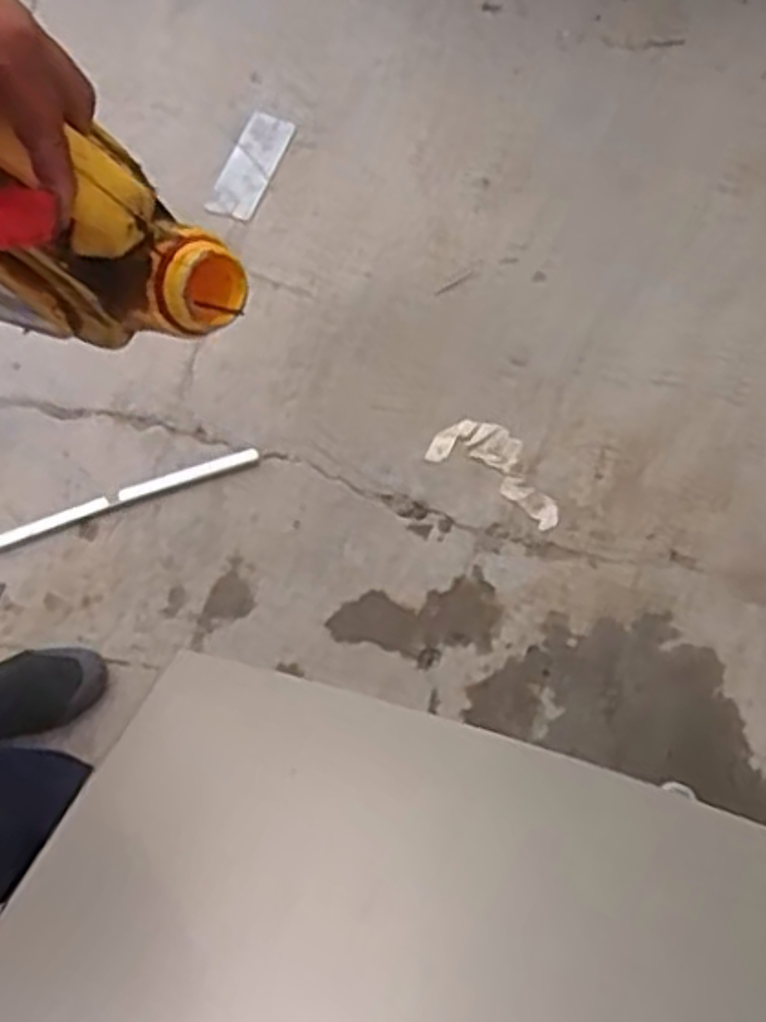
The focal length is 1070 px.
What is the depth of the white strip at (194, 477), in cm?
145.3
